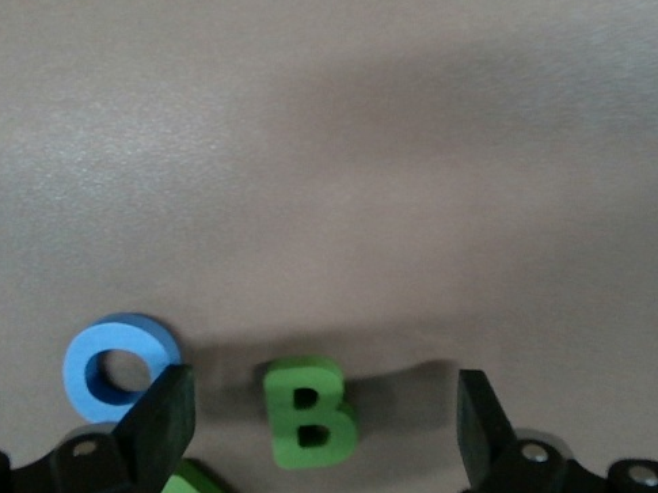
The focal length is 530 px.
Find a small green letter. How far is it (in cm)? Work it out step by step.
Pixel: (314, 425)
Opposite edges: (302, 357), (318, 466)
Apparent size = √((318 - 302)² + (466 - 357)²) = 110 px
True size ≈ 3.3 cm
Distance = focal length × true size / apparent size = 530 × 3.3 / 110 = 15.9 cm
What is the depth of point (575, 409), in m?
0.16
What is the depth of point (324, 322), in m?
0.16
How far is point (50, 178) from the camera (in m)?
0.15
